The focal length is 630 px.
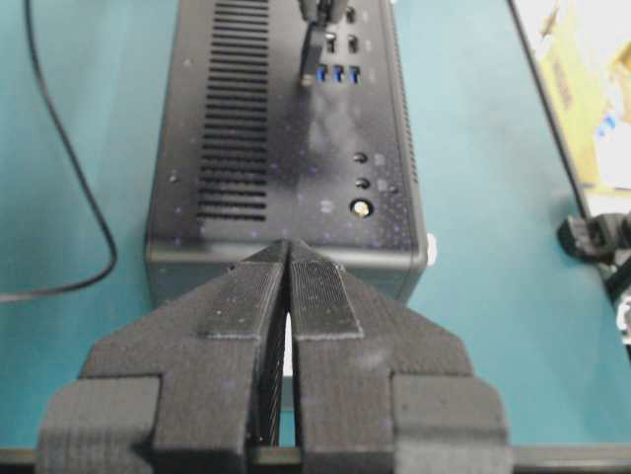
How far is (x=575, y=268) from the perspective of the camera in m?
0.51

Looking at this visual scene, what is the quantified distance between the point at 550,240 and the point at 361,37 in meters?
0.28

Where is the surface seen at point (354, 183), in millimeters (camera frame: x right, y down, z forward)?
(23, -22, 281)

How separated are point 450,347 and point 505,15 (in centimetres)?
68.7

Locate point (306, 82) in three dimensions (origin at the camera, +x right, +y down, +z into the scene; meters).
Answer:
(0.001, -0.075, 0.313)

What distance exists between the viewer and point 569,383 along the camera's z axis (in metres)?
0.45

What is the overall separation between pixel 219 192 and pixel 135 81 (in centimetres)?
32.9

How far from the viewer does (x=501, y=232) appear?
1.697 feet

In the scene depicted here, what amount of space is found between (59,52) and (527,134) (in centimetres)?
43.7

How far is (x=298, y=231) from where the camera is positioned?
26.4 centimetres

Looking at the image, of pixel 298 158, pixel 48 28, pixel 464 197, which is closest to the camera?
pixel 298 158

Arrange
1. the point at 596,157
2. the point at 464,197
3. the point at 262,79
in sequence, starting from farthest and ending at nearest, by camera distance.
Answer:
the point at 596,157
the point at 464,197
the point at 262,79

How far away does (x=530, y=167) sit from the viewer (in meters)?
0.56

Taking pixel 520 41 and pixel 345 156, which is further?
pixel 520 41

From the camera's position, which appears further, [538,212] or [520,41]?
[520,41]

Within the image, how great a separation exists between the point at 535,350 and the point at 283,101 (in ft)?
0.92

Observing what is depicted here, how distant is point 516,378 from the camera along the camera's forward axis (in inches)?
17.49

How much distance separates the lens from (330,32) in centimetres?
33.7

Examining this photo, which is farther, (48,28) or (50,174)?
(48,28)

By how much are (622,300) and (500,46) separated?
305 mm

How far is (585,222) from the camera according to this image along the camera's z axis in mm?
519

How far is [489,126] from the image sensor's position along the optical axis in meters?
0.59

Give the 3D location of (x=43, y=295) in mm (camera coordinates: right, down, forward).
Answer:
(-176, 43, 425)
